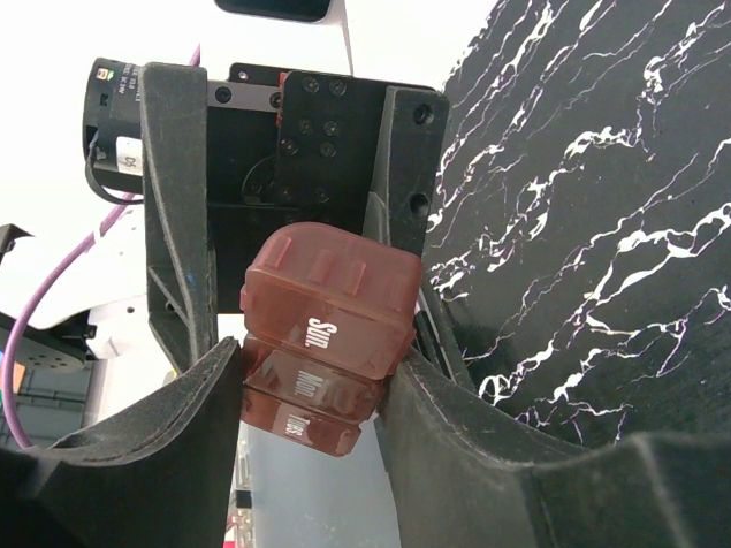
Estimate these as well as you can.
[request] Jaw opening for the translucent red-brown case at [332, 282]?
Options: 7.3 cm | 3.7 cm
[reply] 3.7 cm
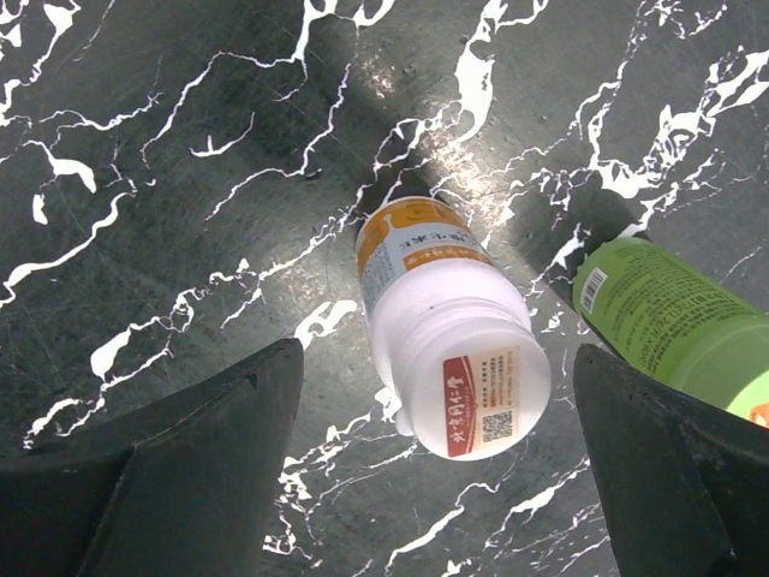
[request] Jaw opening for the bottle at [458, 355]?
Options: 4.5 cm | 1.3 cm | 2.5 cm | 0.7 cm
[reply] 4.5 cm
